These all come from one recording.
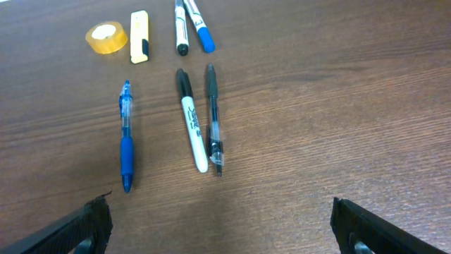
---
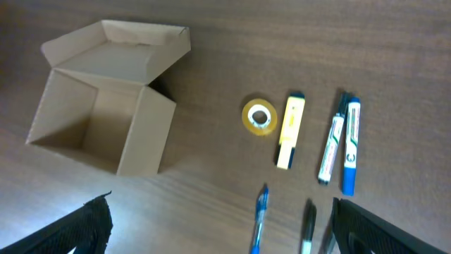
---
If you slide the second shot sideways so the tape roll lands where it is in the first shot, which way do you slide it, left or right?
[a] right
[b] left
[b] left
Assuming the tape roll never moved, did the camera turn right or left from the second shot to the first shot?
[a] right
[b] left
[a] right
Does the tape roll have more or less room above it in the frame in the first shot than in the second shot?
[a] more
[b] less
[b] less
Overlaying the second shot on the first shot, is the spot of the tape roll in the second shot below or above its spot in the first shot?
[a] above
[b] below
[b] below
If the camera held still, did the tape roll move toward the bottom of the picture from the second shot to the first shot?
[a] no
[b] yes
[a] no
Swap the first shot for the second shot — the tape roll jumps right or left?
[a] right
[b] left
[a] right
